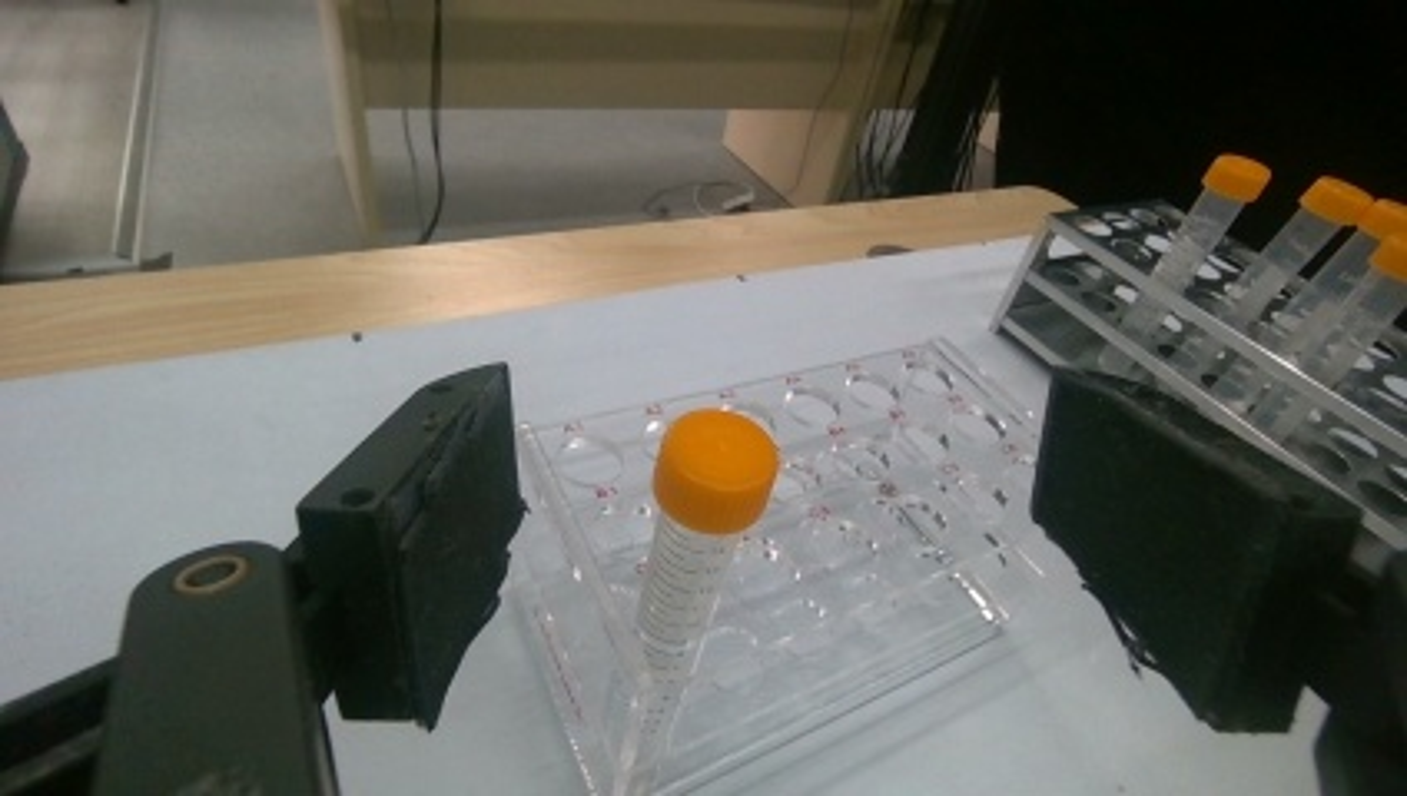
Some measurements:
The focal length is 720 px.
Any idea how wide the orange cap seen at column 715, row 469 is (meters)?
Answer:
0.019 meters
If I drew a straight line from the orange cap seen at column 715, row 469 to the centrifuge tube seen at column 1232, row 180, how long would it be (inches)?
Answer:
11.5 inches
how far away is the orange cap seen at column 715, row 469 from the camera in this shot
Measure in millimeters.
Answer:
120 millimeters
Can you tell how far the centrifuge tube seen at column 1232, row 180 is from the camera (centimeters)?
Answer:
29.2 centimeters
